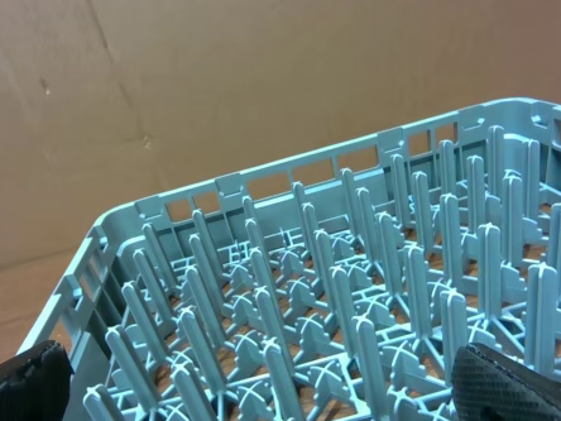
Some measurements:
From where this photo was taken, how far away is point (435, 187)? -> 0.483 m.
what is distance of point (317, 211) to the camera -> 0.464 m.
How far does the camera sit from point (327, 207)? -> 0.464 m.
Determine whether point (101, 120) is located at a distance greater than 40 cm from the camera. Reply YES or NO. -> YES.
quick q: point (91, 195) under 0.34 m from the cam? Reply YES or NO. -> NO.
